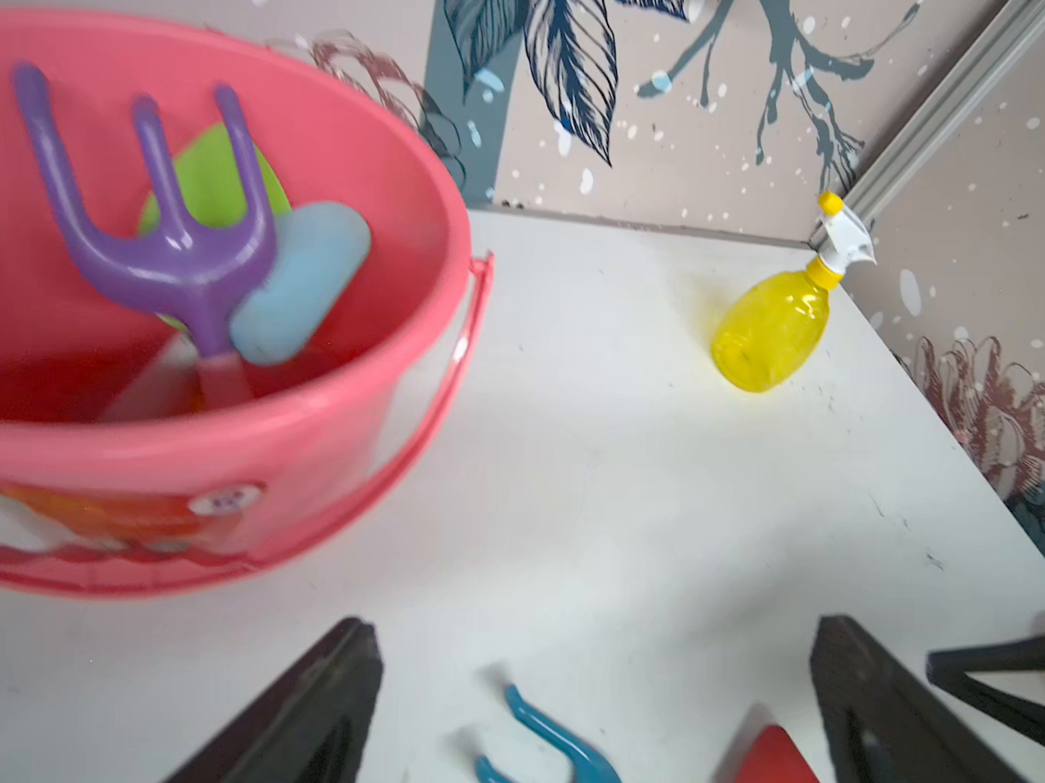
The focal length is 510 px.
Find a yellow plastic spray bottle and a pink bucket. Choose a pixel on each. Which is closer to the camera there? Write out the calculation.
Yellow plastic spray bottle: pixel (774, 325), depth ~ 47.3 cm
Pink bucket: pixel (190, 500), depth ~ 16.0 cm
Compare the depths: 16.0 < 47.3
Answer: pink bucket
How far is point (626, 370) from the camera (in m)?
0.475
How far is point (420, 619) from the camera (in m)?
0.287
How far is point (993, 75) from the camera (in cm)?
64.9
